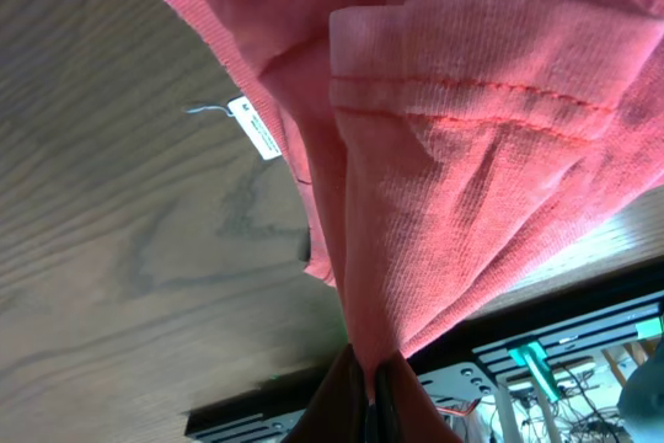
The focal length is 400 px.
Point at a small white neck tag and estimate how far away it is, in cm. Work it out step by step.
Pixel: (255, 127)
Endpoints: (235, 99), (274, 158)
Size in pixels = √((274 - 235)² + (158 - 99)²) = 71 px
Real size ≈ 3.1 cm
Distance from the camera = focal length × real size / size in pixels = 400 × 3.1 / 71 = 17.5 cm
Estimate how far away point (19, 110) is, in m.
0.167
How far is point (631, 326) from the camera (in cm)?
27.3
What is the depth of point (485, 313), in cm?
29.0
